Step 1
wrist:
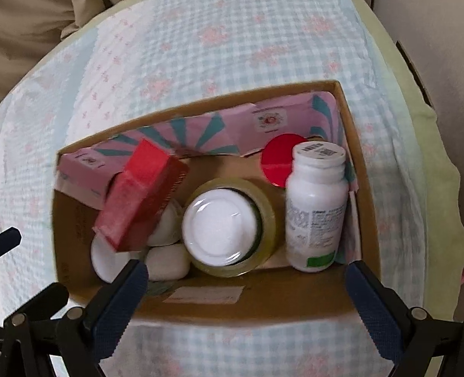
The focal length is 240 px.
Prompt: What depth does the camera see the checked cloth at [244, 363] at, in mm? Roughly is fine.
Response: about 206 mm

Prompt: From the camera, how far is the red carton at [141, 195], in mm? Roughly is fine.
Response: about 188 mm

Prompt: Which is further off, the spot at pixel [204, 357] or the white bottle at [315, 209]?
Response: the spot at pixel [204, 357]

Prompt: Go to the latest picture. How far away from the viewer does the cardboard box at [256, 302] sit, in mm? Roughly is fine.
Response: about 156 mm

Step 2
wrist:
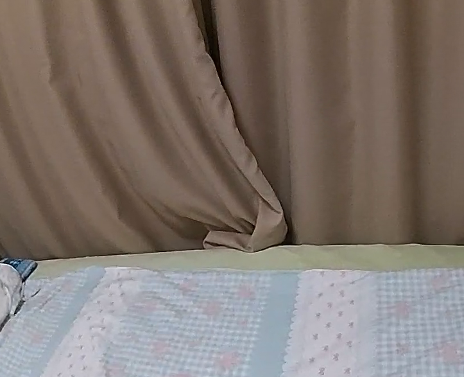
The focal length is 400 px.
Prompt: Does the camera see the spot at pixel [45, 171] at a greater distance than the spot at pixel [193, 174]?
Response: yep

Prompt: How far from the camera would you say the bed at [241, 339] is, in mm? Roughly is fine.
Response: about 739 mm

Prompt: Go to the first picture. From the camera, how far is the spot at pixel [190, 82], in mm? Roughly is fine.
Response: about 298 mm

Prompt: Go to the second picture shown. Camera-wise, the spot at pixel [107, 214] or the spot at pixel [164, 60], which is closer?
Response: the spot at pixel [164, 60]

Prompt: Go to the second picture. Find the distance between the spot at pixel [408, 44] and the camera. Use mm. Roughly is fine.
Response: about 741 mm

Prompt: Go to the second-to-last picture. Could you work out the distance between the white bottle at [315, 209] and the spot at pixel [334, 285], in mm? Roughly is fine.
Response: about 61 mm

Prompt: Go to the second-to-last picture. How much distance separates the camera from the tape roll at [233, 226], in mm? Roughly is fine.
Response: about 193 mm

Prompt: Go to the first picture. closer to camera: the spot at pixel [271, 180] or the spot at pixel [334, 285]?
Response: the spot at pixel [334, 285]

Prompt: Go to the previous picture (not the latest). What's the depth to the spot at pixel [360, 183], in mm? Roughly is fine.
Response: about 135 mm

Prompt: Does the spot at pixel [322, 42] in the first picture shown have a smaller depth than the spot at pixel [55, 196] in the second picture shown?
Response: yep

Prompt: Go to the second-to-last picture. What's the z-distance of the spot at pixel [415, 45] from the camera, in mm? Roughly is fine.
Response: about 330 mm

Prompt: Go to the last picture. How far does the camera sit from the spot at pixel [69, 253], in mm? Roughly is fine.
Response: about 1301 mm

